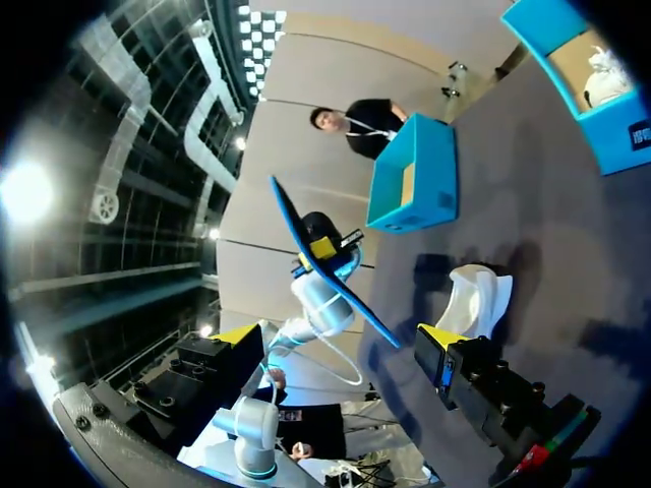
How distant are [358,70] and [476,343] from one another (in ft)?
7.55

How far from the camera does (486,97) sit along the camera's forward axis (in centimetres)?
35.7

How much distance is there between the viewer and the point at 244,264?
1733mm

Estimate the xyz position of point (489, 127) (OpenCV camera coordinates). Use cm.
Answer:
(37.0, -30.3, 36.8)

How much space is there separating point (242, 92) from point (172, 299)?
6.01m

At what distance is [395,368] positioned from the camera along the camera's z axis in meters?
0.64

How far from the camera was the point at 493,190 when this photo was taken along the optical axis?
370mm

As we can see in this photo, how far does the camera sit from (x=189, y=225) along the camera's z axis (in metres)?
4.85

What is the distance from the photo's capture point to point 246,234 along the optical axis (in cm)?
169.9

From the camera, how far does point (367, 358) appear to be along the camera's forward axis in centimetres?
90.0

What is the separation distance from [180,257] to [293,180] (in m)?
5.07

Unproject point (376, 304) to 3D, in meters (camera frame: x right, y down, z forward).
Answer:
(0.168, 0.248, 0.946)

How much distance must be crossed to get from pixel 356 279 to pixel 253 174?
1.36m

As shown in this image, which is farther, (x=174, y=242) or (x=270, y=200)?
(x=174, y=242)

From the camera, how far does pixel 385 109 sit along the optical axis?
1349 mm

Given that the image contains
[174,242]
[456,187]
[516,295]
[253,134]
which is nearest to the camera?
[516,295]

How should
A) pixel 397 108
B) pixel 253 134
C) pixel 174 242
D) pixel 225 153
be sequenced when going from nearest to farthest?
pixel 397 108, pixel 253 134, pixel 174 242, pixel 225 153

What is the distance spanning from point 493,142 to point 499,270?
0.983 ft

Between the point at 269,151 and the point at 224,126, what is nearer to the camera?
the point at 269,151

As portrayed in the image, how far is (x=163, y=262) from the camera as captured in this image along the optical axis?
13.485 feet

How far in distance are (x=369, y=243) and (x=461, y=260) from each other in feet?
4.85

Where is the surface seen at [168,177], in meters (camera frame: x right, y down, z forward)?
(-3.920, -1.661, 3.514)

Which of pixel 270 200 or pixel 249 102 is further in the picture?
pixel 249 102
